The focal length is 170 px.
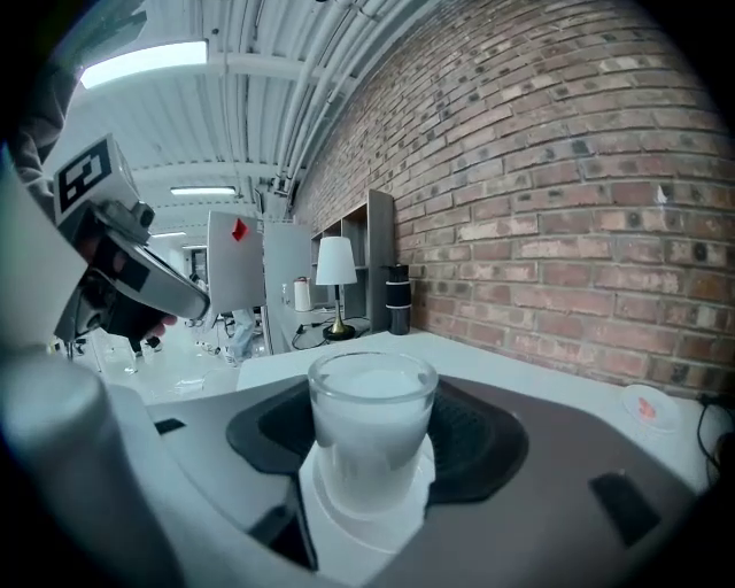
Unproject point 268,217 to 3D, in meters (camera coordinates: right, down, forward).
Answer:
(-2.566, -1.907, 3.751)

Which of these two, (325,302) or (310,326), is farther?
(325,302)

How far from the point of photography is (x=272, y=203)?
10.519ft

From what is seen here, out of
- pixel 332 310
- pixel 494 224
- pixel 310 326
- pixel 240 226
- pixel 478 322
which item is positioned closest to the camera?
pixel 494 224

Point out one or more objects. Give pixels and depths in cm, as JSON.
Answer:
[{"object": "cup", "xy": [371, 425], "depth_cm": 5.7}]

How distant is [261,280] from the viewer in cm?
148.9

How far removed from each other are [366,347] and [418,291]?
11.63 inches

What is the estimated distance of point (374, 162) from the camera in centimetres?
81.3

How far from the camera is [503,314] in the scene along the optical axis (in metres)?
0.397

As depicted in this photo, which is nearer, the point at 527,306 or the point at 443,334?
the point at 527,306

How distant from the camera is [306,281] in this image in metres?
1.105

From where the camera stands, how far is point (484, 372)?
0.341m

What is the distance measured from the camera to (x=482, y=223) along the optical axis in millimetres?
420

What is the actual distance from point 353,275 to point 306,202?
225.3 cm

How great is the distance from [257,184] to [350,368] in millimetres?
4011

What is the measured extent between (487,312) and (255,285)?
1.725 m

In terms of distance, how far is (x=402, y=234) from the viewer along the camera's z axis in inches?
27.77

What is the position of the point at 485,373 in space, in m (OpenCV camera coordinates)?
(0.258, 0.181, 0.334)
